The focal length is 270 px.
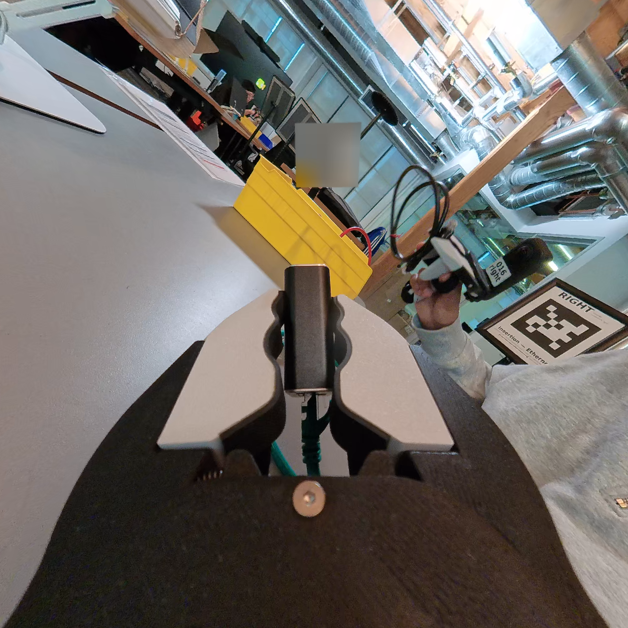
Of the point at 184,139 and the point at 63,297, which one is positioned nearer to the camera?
the point at 63,297

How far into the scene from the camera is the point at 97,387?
12.7 centimetres

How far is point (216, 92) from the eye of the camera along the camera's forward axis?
3630 millimetres

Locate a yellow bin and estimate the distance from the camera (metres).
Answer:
(298, 231), 0.492 metres

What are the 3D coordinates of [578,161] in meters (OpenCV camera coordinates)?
(2.145, -1.242, 2.208)

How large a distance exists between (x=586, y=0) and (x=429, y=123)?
3.034 meters

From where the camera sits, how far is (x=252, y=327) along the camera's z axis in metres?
0.100

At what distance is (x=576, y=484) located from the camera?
10.77 inches

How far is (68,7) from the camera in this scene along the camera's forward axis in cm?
26.2

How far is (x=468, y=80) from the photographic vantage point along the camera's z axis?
385.0 cm

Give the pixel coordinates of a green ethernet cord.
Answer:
(310, 441)

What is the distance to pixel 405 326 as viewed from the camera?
467.3 centimetres

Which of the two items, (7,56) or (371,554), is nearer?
(371,554)

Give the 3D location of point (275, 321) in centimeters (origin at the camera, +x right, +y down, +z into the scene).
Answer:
(-1.5, 0.3, 10.4)

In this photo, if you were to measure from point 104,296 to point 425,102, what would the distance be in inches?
231.01

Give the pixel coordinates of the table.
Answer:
(95, 270)

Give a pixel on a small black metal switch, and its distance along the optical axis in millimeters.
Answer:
(306, 326), 117 millimeters

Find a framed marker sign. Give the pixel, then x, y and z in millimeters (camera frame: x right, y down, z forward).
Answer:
(557, 322), at (738, 26, 829)

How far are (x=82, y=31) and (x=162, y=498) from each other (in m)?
2.796

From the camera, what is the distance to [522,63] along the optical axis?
2.337 meters

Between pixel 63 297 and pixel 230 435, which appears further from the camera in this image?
pixel 63 297

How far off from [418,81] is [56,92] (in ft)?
16.285

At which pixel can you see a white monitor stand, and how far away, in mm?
[42, 91], 278 mm
